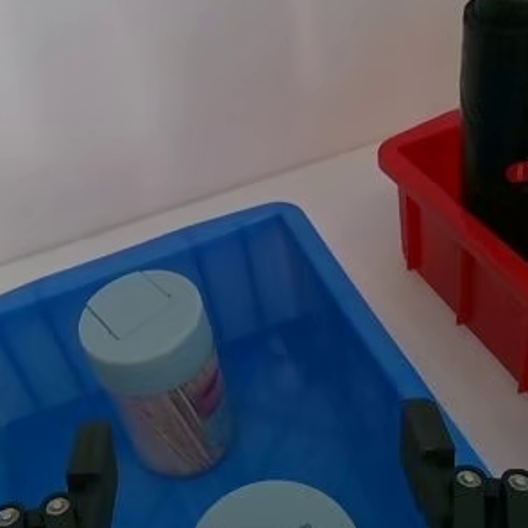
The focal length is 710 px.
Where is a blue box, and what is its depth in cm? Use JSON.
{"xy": [319, 380], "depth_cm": 32.9}
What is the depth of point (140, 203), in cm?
44.8
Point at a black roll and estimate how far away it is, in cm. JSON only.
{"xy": [525, 67], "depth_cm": 26.0}
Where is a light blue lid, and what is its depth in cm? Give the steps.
Pixel: (144, 326)
Edges: (90, 358), (202, 306)
Size in the image = √((202 - 90)² + (358 - 306)²) = 123 px
True size ≈ 4.5 cm
Depth = focal length × true size / size in the image = 710 × 4.5 / 123 = 26.0 cm
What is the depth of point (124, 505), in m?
0.297
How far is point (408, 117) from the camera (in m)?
0.479
